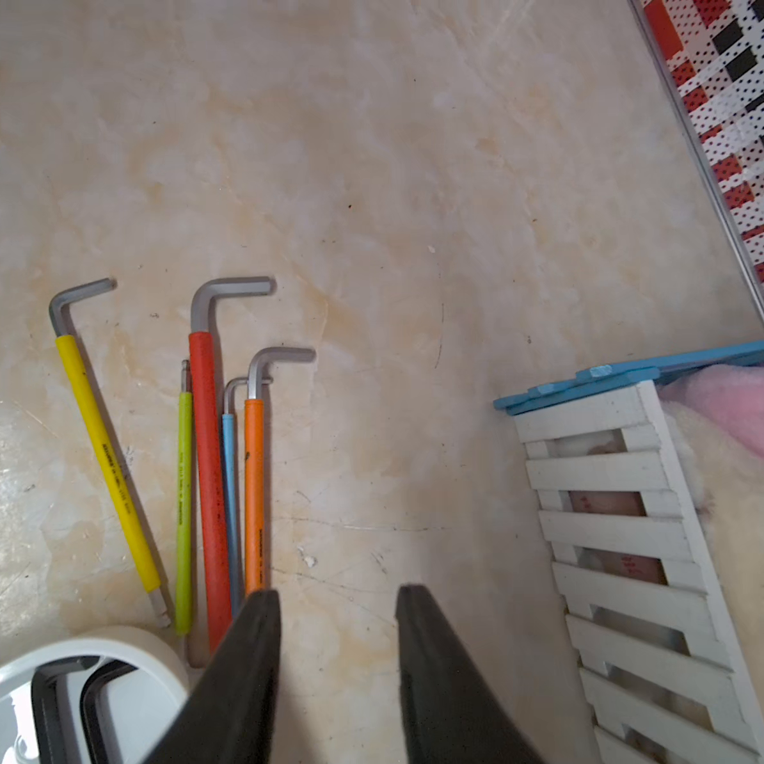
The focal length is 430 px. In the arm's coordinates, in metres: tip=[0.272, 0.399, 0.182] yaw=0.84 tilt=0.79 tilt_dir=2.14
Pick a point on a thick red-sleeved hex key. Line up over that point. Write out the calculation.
Thick red-sleeved hex key: pixel (233, 286)
Where the gripper would land: (260, 559)
Gap right in the picture: about -0.026 m
Gap up in the picture: about 0.153 m
Picture right, in the arm's axes = (cos(yaw), sin(yaw)) = (cos(0.84), sin(0.84)) = (0.667, 0.745)
Picture up, in the arm's axes = (-sin(yaw), cos(yaw)) = (-0.745, 0.667)
Move = gap right * picture right + gap up * picture up = -0.026 * (0.667, 0.745) + 0.153 * (-0.745, 0.667) = (-0.131, 0.083) m
New position = tip + move = (0.272, 0.399) + (-0.131, 0.083) = (0.141, 0.482) m
Distance to move = sqrt((-0.131)^2 + 0.083^2) = 0.155 m
Lined up before the move (within 0.02 m)? 0.155 >= 0.02, so no
